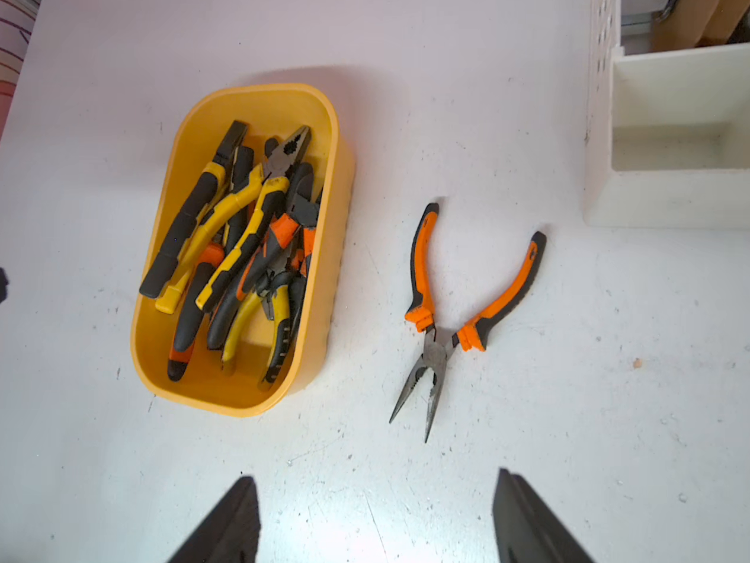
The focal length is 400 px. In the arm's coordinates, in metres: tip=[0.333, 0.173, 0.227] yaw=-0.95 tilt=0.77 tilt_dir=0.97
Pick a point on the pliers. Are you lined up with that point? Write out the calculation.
Pliers: pixel (439, 346)
Spot straight below the gripper: (480, 418)
Error right in the image ~ -0.027 m
Error up in the image ~ 0.049 m
Image right, in the arm's axes = (cos(yaw), sin(yaw)) = (cos(-0.95), sin(-0.95)) = (0.582, -0.813)
Image up, in the arm's axes = (-sin(yaw), cos(yaw)) = (0.813, 0.582)
Move = error right * image right + error up * image up = -0.027 * (0.582, -0.813) + 0.049 * (0.813, 0.582) = (0.024, 0.050) m
Goal = tip + move = (0.333, 0.173) + (0.024, 0.050) = (0.357, 0.223) m
Length of the move = sqrt(0.024**2 + 0.050**2) = 0.055 m
Lined up (within 0.02 m)? 0.055 >= 0.02, so no
